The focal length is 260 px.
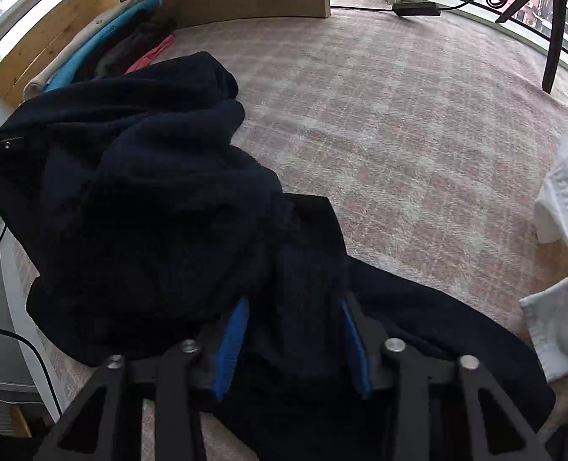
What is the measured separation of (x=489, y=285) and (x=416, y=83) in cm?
18.0

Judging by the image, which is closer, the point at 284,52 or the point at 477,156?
the point at 477,156

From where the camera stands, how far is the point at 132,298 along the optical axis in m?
0.110

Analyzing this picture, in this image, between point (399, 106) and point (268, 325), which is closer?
point (268, 325)

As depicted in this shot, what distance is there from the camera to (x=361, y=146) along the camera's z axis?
0.175 metres

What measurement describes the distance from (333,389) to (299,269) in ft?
0.217

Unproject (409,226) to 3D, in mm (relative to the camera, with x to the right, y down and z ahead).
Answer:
(76, -2, 146)

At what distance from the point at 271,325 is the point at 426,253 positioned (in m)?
0.097

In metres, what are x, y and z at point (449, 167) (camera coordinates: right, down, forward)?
(0.115, -0.044, 0.152)

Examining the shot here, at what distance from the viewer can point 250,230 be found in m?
0.129

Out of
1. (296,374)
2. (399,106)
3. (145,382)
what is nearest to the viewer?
(145,382)

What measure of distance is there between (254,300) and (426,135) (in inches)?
6.52

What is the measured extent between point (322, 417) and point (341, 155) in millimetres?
167

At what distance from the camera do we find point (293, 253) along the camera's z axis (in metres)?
0.135

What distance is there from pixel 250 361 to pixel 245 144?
0.159m

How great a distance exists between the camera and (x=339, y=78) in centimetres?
20.9

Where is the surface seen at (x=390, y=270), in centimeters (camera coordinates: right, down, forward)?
(6.1, 2.3, 14.0)

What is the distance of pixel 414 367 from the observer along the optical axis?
0.200 feet

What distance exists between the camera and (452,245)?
13.4 centimetres

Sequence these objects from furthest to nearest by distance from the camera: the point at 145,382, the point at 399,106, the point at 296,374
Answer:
the point at 399,106
the point at 296,374
the point at 145,382

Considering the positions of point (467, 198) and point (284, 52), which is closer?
point (467, 198)

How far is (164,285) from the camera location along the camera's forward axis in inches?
4.34

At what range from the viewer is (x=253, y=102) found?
0.220 metres
